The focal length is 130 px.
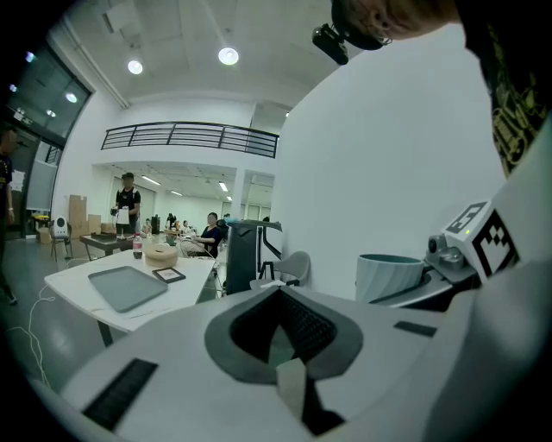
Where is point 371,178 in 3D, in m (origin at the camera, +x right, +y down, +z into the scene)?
(0.573, -0.270, 0.674)

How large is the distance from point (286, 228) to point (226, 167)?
2218 millimetres

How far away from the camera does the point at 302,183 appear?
1.631 m

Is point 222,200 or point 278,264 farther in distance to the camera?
point 222,200

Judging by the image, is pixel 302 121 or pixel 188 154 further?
pixel 188 154

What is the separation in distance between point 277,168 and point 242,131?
60.30 inches

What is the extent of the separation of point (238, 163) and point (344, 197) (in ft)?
9.260

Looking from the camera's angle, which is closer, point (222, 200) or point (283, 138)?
point (283, 138)

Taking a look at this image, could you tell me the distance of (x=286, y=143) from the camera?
2540 millimetres

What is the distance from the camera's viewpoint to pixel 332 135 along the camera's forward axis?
3.483ft

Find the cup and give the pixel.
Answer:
(390, 274)

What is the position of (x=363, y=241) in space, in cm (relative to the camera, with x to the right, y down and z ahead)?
(51.6, 11.3, 69.5)

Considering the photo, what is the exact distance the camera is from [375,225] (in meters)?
0.627

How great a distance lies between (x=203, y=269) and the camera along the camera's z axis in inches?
26.36

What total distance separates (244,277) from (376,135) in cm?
180.8

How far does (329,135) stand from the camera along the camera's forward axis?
1.116 m

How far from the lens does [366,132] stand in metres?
0.687

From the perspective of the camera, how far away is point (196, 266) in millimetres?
690
